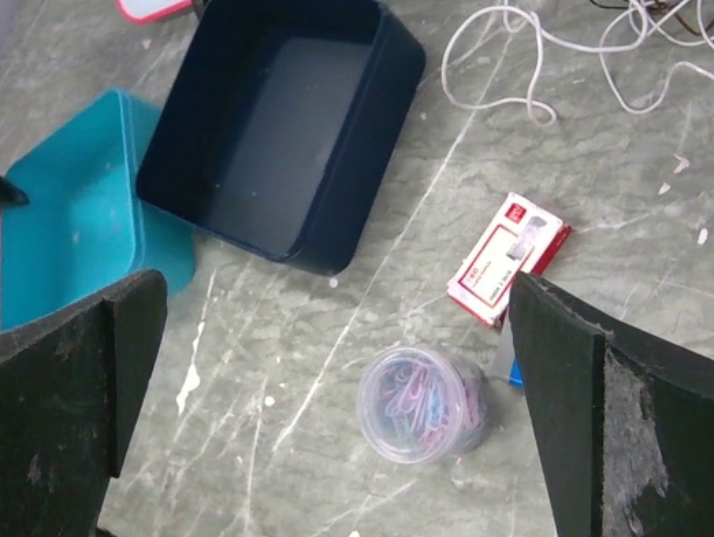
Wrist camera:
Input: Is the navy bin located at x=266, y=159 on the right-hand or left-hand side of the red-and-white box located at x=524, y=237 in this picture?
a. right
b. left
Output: b
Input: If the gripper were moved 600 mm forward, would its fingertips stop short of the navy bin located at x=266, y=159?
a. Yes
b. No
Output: b
